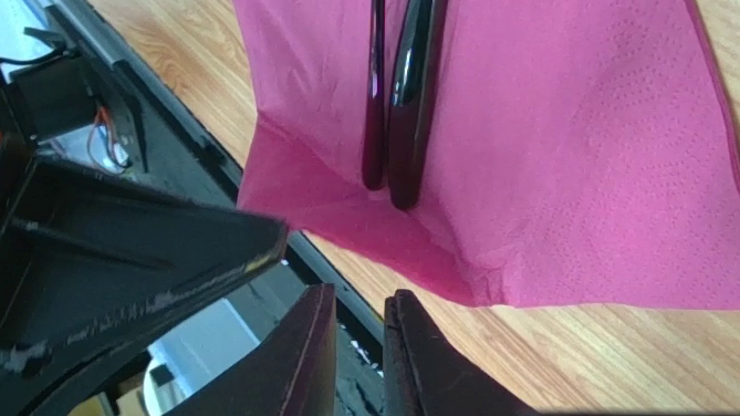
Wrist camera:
How far is point column 541, row 201 from point column 501, row 391 in inches? Digits only. 5.2
Need the farther of point column 616, row 21 and point column 541, row 201 from the camera. point column 541, row 201
Is point column 501, row 391 more than 6 inches from where the picture was taken? (Y/N) N
depth of point column 445, row 249
I need it in inches. Digits only. 10.4
What distance separates point column 616, row 21 from point column 542, row 242 in inches? Digits only. 3.0
I want to know how far point column 550, row 247 is from the camera. I need it in inches. Digits only. 8.7
